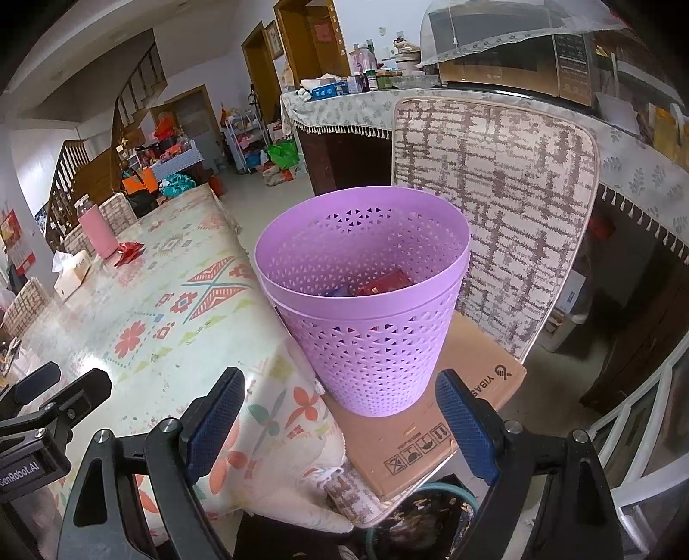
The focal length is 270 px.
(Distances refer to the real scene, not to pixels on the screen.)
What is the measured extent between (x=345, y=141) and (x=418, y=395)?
4.728 feet

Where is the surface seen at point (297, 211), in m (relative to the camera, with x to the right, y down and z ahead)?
(-0.051, -0.104, 0.304)

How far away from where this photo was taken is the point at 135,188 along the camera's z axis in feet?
6.408

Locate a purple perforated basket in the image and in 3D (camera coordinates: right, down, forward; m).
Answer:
[366,302], at (0.017, 0.003, 0.169)

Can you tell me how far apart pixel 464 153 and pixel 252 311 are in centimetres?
40.8

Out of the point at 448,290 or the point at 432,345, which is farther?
the point at 432,345

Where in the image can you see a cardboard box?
(435, 418)

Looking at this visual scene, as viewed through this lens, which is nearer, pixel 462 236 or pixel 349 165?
pixel 462 236

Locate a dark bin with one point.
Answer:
[426, 521]

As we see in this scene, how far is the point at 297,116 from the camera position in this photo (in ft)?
4.411

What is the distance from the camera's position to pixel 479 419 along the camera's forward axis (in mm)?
73

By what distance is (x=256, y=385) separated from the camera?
0.164 metres

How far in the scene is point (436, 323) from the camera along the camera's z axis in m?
0.212

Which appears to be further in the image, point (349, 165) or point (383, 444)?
point (349, 165)

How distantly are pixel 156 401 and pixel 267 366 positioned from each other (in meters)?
0.106

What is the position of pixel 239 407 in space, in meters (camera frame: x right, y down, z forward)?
(-0.044, 0.048, 0.103)

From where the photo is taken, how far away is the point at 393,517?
1.448 feet

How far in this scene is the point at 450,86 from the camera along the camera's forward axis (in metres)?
0.594

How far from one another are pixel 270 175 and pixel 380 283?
9.848ft

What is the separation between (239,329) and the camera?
8.05 inches
